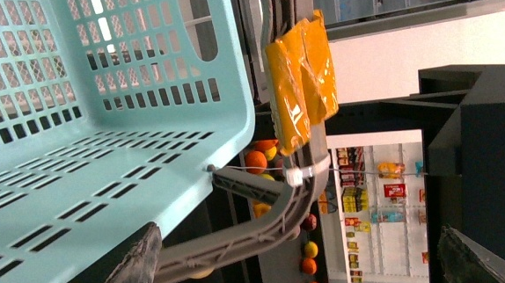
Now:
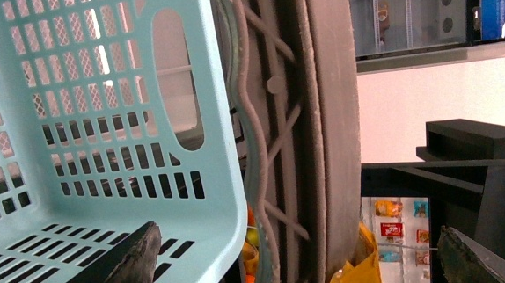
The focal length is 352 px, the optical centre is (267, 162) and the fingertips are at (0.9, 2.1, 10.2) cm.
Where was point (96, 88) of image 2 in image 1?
[129, 15]
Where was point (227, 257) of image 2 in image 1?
[241, 139]
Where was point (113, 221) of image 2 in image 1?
[148, 126]
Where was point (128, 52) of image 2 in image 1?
out of view
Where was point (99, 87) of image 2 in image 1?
[132, 14]
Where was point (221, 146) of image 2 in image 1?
[231, 54]
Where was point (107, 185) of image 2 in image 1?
[141, 97]
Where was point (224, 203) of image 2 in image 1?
[236, 103]
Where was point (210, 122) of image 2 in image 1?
[222, 36]
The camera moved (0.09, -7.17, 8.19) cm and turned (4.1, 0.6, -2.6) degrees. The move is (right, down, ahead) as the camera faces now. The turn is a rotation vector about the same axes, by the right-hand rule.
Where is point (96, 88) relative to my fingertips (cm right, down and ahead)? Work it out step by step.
Match in image 1: (129, 15)
Lens distortion: small
With the camera's turn undone = (129, 15) rotated by (-4.1, -0.6, 2.6) degrees = (135, 37)
Disparity in y = 37 − 88 = -51 px
Pixels from centre = 37 − 162 = -125 px
Depth = (focal length × move down − pixels from centre × move ahead) / disparity = (352 × (-7.17) − (-125) × 8.19) / (-51) = (-2523.84 − (-1023.75)) / (-51) = -1500.09 / (-51) = 29.4 cm
Right of the camera = (x − centre x) × depth / focal length = (96 − 267) × 29.4 / 352 = -14.3 cm
Down from the camera = (y − centre y) × depth / focal length = (88 − 162) × 29.4 / 352 = -6.2 cm
From the fingertips = (right, down, depth) − fingertips = (-14.3, -6.2, 29.4) − (0.9, 2.1, 10.2) = (-15.2, -8.3, 19.2) cm
Between the fingers? no
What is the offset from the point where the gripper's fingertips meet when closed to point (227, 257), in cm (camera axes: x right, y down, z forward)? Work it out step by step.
Match in image 1: (241, 139)
Lens distortion: small
With the camera's turn undone = (241, 139) rotated by (-4.1, -0.6, 2.6) degrees = (238, 163)
Disparity in y = 163 − 257 = -94 px
Pixels from centre = 163 − 162 = 1 px
Depth = (focal length × move down − pixels from centre × move ahead) / disparity = (352 × (-7.17) − 1 × 8.19) / (-94) = (-2523.84 − 8.19) / (-94) = -2532.03 / (-94) = 26.9 cm
Right of the camera = (x − centre x) × depth / focal length = (227 − 267) × 26.9 / 352 = -3.1 cm
Down from the camera = (y − centre y) × depth / focal length = (257 − 162) × 26.9 / 352 = 7.3 cm
From the fingertips = (right, down, depth) − fingertips = (-3.1, 7.3, 26.9) − (0.9, 2.1, 10.2) = (-4.0, 5.2, 16.7) cm
Between the fingers? no
